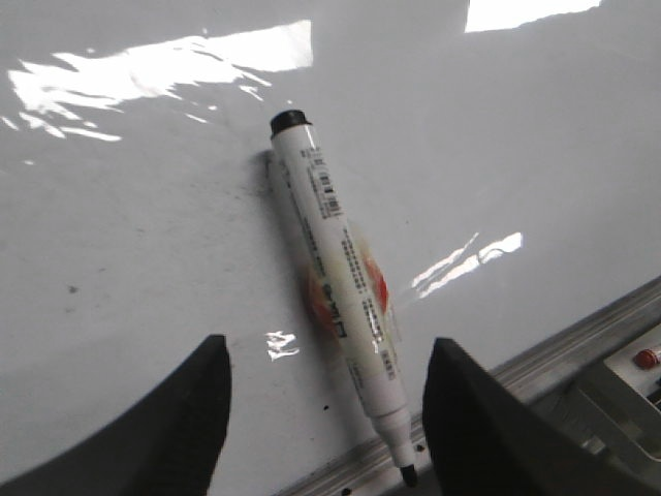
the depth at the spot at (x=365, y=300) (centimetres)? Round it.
17 cm.
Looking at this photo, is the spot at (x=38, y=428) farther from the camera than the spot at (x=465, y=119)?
No.
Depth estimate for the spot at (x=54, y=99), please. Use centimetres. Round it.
17 cm.
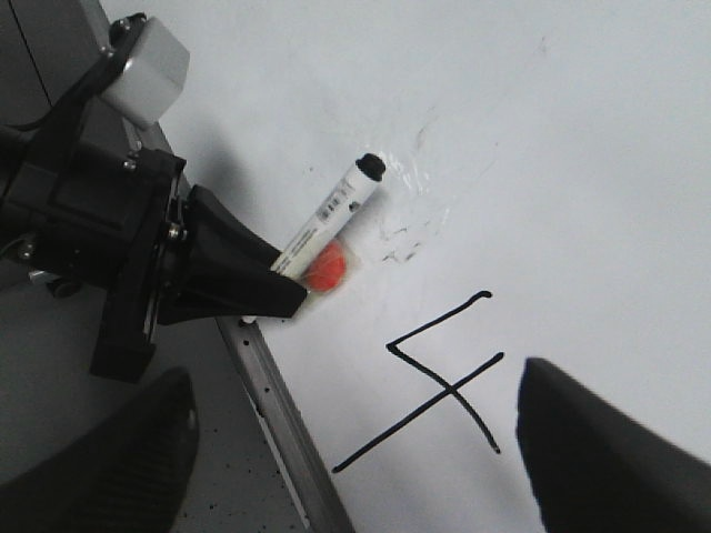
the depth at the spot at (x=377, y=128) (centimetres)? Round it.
31 cm.
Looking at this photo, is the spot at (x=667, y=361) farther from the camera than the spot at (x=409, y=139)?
No.
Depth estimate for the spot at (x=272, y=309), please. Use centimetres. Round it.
29 cm.
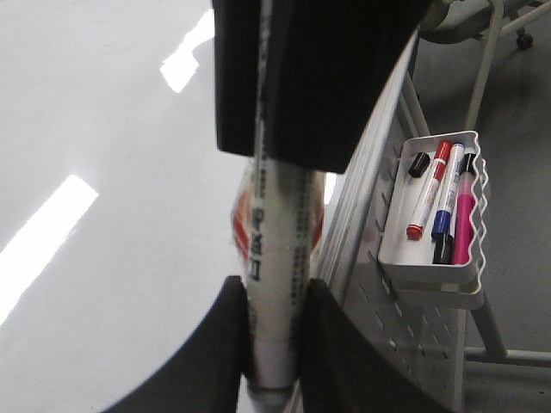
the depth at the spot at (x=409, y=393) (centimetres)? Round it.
7 cm.
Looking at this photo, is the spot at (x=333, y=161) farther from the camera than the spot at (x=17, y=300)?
No.
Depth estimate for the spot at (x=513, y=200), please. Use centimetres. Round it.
128 cm.
